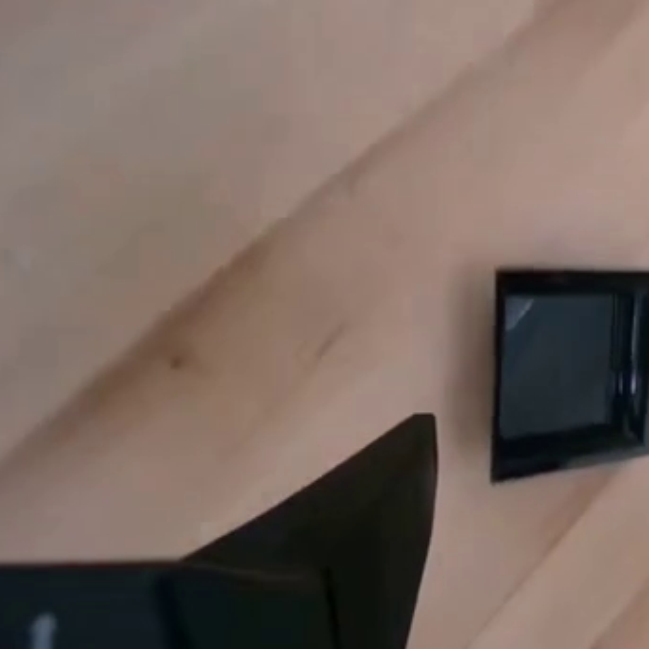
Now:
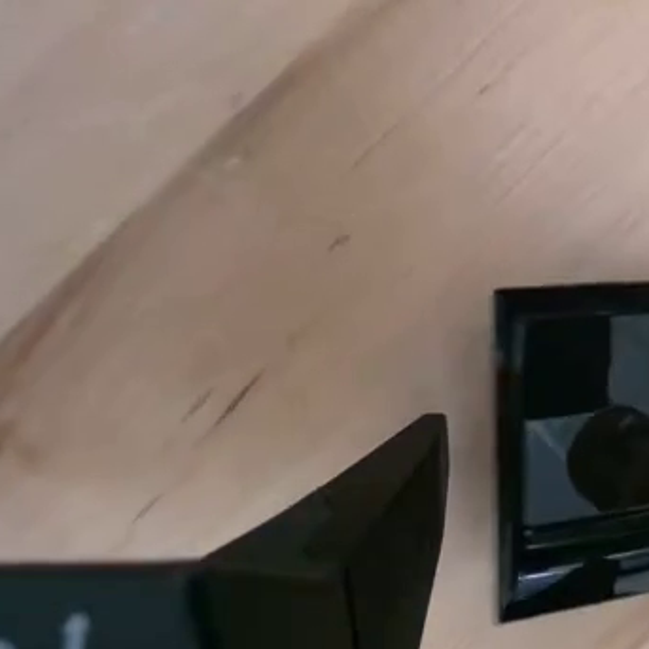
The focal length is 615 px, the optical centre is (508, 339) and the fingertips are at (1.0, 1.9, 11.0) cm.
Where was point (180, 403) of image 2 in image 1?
[295, 344]
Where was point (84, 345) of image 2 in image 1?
[243, 298]
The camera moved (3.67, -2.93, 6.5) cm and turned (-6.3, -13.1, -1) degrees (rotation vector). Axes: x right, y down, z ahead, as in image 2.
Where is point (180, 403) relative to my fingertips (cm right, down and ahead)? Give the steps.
Match in image 1: (295, 344)
Lens distortion: small
Corrected for the turn = (295, 344) rotated by (6.3, 13.1, 1) degrees = (443, 275)
Shift in x = 443 - 180 = 263 px
Pixels from centre = 443 - 508 = -65 px
Depth = (focal length * move right - pixels from centre * move ahead) / shift = (615 * 3.67 - (-65) * 6.5) / 263 = (2257.05 - (-422.5)) / 263 = 2679.55 / 263 = 10.2 cm
Right of the camera = (x - centre x) * depth / focal length = (180 - 508) * 10.2 / 615 = -5.4 cm
Down from the camera = (y - centre y) * depth / focal length = (403 - 339) * 10.2 / 615 = 1.1 cm
From the fingertips = (right, down, depth) - fingertips = (-5.4, 1.1, 10.2) - (1.0, 1.9, 11.0) = (-6.4, -0.8, -0.8) cm
Between the fingers? no
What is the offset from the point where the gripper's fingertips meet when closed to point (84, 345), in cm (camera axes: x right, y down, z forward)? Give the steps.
Match in image 1: (243, 298)
Lens distortion: small
Corrected for the turn = (243, 298) rotated by (6.3, 13.1, 1) degrees = (396, 231)
Shift in x = 396 - 84 = 312 px
Pixels from centre = 396 - 508 = -112 px
Depth = (focal length * move right - pixels from centre * move ahead) / shift = (615 * 3.67 - (-112) * 6.5) / 312 = (2257.05 - (-728)) / 312 = 2985.05 / 312 = 9.6 cm
Right of the camera = (x - centre x) * depth / focal length = (84 - 508) * 9.6 / 615 = -6.6 cm
Down from the camera = (y - centre y) * depth / focal length = (345 - 339) * 9.6 / 615 = 0.1 cm
From the fingertips = (right, down, depth) - fingertips = (-6.6, 0.1, 9.6) - (1.0, 1.9, 11.0) = (-7.6, -1.8, -1.4) cm
Between the fingers? no
